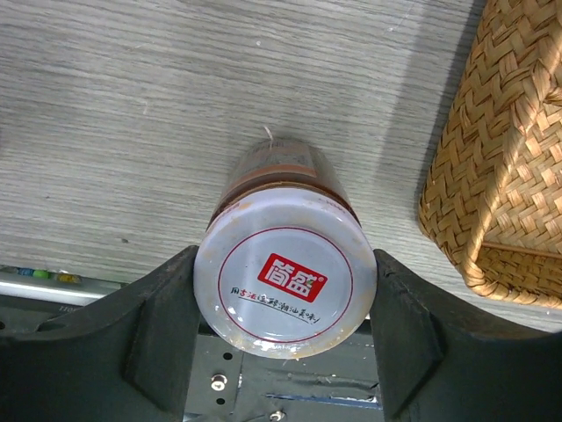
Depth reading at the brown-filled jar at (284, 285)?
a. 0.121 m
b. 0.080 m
a

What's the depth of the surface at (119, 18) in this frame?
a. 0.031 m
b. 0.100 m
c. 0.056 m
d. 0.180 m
d

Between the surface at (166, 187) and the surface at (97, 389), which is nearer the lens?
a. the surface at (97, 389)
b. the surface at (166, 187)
a

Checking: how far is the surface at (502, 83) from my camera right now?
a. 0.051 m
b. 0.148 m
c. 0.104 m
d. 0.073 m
b

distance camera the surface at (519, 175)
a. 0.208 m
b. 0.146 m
a

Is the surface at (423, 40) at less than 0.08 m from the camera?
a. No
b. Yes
a

